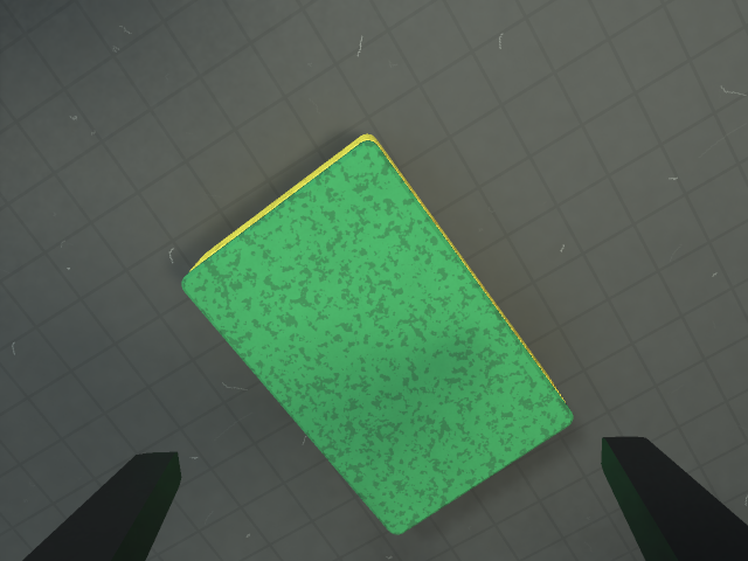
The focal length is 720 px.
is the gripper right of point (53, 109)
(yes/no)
Yes.
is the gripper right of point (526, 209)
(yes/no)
No.
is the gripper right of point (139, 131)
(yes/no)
Yes.
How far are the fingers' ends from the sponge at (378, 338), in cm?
Approx. 7.0 cm.
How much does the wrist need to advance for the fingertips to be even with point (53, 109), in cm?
Approx. 9.5 cm.
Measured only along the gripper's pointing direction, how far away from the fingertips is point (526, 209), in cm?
Approx. 10.0 cm.
